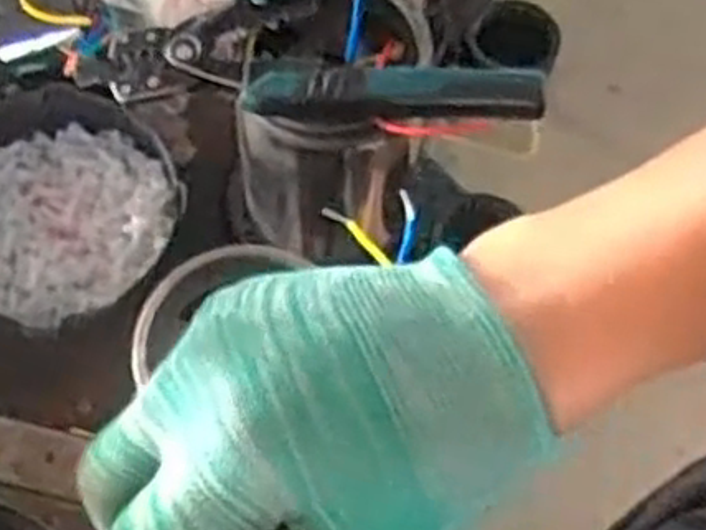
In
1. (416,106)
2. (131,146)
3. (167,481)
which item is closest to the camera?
(167,481)

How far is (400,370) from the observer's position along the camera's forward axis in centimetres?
28.9

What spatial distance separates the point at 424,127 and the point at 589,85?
1278 millimetres

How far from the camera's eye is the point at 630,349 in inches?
12.19

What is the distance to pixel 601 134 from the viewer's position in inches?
65.53

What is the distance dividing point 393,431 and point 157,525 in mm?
65

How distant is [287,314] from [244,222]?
12.06 inches

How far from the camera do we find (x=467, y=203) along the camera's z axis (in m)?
0.647

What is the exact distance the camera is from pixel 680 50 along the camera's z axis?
178.1cm

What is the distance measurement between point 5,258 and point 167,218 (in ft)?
0.321

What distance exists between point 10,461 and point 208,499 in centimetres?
35.0

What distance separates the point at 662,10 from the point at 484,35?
117.6 cm

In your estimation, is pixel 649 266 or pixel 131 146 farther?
pixel 131 146

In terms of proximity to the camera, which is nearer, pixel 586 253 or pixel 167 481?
pixel 167 481

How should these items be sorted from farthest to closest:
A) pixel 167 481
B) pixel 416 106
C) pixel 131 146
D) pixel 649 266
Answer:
1. pixel 131 146
2. pixel 416 106
3. pixel 649 266
4. pixel 167 481

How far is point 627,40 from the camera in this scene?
5.730ft

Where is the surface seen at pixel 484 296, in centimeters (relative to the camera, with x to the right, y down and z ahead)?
(3.5, 0.8, 30.9)

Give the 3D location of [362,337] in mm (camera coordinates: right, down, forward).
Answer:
(2, 19, 292)

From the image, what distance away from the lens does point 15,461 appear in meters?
0.593

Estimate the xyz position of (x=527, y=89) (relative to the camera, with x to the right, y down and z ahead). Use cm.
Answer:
(6.9, -7.0, 45.0)

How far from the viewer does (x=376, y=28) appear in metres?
0.499

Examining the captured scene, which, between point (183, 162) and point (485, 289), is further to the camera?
point (183, 162)

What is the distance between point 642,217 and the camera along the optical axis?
13.11 inches
